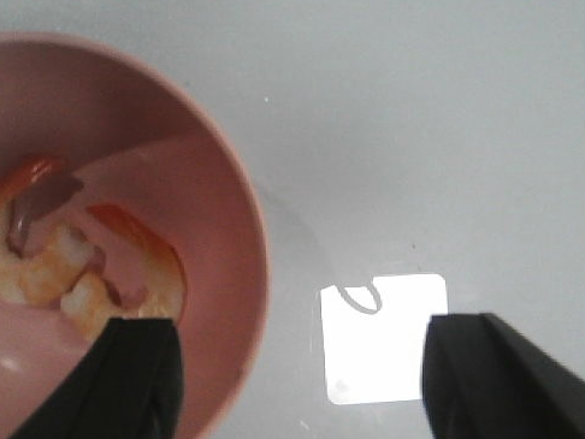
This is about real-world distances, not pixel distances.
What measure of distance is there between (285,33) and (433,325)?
15.7cm

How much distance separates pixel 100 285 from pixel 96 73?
8.2cm

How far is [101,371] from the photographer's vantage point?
9.4 cm

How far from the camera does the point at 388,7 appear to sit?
23.1cm

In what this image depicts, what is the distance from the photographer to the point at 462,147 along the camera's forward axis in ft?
0.776

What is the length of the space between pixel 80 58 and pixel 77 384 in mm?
116

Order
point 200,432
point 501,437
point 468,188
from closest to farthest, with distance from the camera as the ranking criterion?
point 501,437 < point 200,432 < point 468,188

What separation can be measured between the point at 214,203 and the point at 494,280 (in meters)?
0.119

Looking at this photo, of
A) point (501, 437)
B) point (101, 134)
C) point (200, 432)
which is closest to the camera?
point (501, 437)

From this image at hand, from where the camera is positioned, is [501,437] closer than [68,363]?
Yes

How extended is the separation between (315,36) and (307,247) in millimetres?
83

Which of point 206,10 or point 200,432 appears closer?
point 200,432

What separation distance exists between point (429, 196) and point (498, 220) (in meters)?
0.030

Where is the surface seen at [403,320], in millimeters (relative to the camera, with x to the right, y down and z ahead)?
(45, 41, 241)

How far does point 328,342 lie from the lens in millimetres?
241

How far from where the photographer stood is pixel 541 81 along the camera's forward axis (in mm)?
235

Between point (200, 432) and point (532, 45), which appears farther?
point (532, 45)

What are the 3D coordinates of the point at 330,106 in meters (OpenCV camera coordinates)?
(0.015, -0.045, 0.234)

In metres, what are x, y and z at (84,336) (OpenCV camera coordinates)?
(-0.078, 0.044, 0.224)

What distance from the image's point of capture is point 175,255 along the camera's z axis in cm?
22.6

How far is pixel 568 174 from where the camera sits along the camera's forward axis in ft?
0.781

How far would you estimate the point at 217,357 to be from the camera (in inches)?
7.62

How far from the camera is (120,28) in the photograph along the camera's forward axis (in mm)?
229
